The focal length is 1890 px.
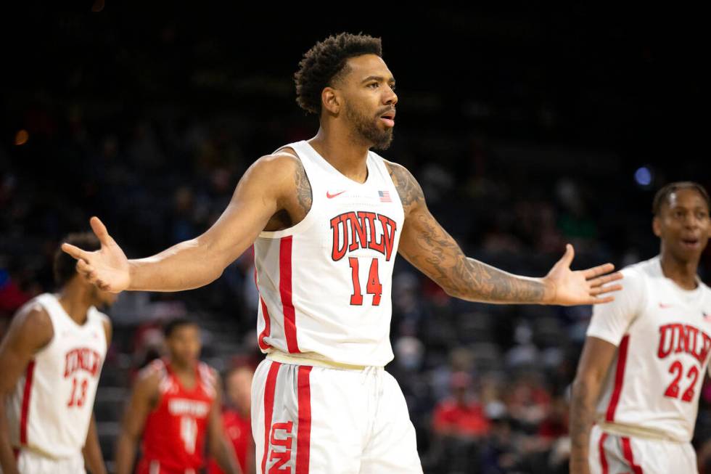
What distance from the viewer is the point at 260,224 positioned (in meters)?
7.16

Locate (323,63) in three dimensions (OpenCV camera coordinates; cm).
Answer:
(-14, -74, 806)

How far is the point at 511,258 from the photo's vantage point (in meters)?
29.6

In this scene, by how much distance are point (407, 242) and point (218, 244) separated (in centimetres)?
170

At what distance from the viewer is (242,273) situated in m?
24.7

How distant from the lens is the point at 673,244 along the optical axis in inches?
406

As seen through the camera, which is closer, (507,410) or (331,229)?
(331,229)

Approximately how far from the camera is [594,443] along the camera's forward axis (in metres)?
10.1

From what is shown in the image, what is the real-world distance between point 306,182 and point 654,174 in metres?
31.1

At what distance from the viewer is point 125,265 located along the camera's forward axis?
623cm

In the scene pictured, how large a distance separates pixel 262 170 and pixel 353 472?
1.22 metres

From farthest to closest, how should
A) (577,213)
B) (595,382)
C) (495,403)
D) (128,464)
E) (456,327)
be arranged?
1. (577,213)
2. (456,327)
3. (495,403)
4. (128,464)
5. (595,382)

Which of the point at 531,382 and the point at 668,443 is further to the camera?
the point at 531,382

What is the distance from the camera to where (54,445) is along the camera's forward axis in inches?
431

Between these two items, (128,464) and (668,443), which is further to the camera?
(128,464)

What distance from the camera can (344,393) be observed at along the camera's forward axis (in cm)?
722

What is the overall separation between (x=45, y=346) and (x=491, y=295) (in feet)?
11.4

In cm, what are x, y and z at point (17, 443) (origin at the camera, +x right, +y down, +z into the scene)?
(-195, 119, 1090)

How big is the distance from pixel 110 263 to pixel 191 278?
1.65ft

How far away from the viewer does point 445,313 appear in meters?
26.8

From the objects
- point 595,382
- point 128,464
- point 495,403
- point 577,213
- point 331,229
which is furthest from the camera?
point 577,213

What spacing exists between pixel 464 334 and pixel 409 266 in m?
1.92

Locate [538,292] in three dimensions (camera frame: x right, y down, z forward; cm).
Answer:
(83, 25, 850)
